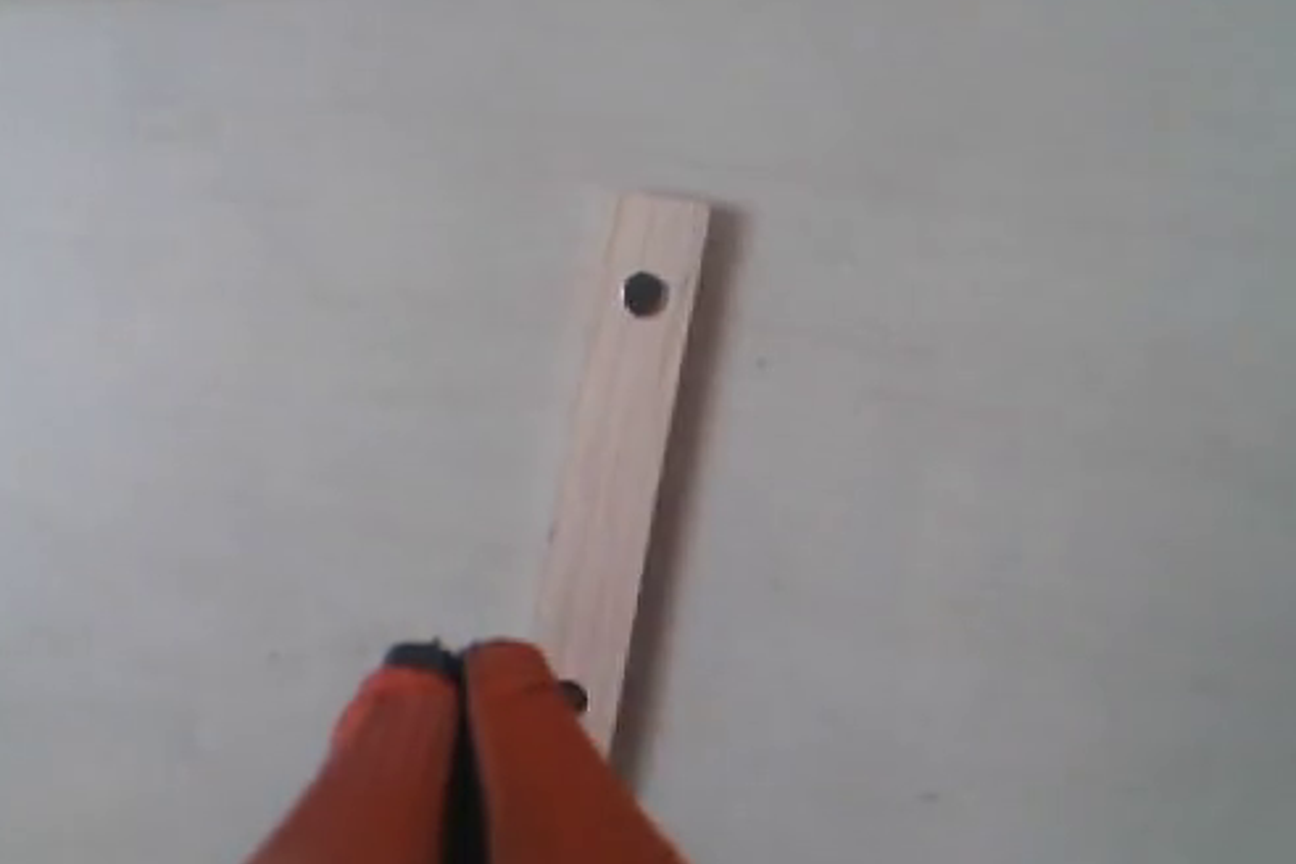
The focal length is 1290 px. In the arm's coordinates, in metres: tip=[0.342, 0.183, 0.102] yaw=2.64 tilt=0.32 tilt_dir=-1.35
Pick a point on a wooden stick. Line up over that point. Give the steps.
Wooden stick: pixel (646, 283)
Spot straight below the gripper: (595, 496)
Gap right in the picture ~ 0.007 m
Gap up in the picture ~ 0.038 m
Picture right, in the arm's axes = (cos(yaw), sin(yaw)) = (cos(2.64), sin(2.64)) = (-0.877, 0.481)
Picture up, in the arm's axes = (-sin(yaw), cos(yaw)) = (-0.481, -0.877)
Move = gap right * picture right + gap up * picture up = 0.007 * (-0.877, 0.481) + 0.038 * (-0.481, -0.877) = (-0.024, -0.030) m
Target = tip + move = (0.342, 0.183) + (-0.024, -0.030) = (0.318, 0.153) m
Distance to move = sqrt((-0.024)**2 + (-0.030)**2) = 0.038 m
Lined up before moving (within 0.02 m)? 0.038 >= 0.02, so no
